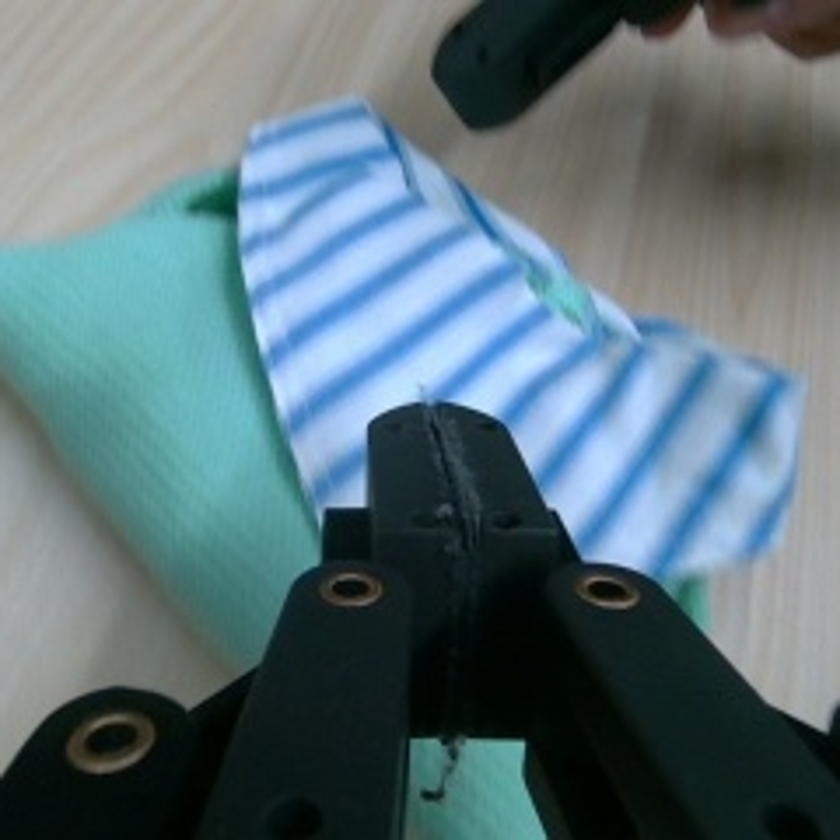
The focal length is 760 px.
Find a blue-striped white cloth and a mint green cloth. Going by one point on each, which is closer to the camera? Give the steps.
Blue-striped white cloth: pixel (344, 190), depth ~ 17.8 cm
Mint green cloth: pixel (103, 316), depth ~ 15.6 cm
Compare the depths: 15.6 < 17.8
Closer: mint green cloth
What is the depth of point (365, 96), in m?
0.25
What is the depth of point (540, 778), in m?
0.07
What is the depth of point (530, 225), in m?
0.23
